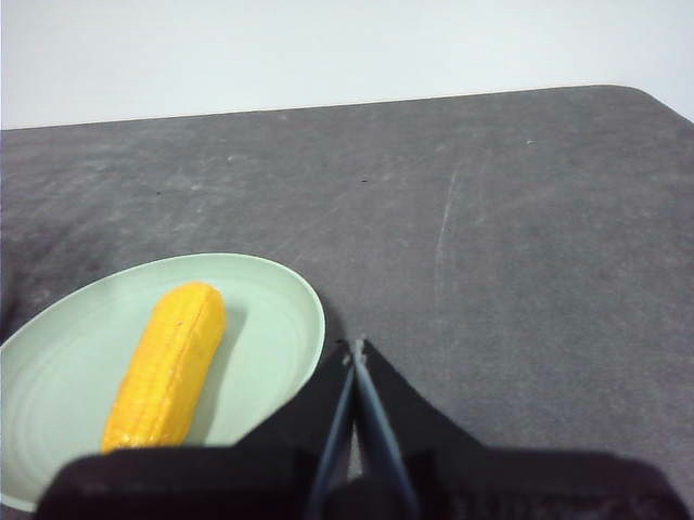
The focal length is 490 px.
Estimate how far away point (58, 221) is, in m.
0.504
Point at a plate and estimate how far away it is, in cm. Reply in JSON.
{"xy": [271, 325], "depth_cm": 32.5}
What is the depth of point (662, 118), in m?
0.586
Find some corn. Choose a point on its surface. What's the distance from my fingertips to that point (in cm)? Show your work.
Where the fingertips would meet: at (355, 352), depth ≈ 13.4 cm
Corn: at (168, 363), depth ≈ 25.6 cm
Ahead = object depth - fingertip depth = 25.6 - 13.4 = 12.2 cm
Right of the fingertips ≈ -9.8 cm
Down from the fingertips ≈ 2.9 cm
Distance = √(ahead² + right² + down²) = √(12.2² + (-9.8)² + 2.9²) = 15.9 cm
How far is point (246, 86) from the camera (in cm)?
75.5
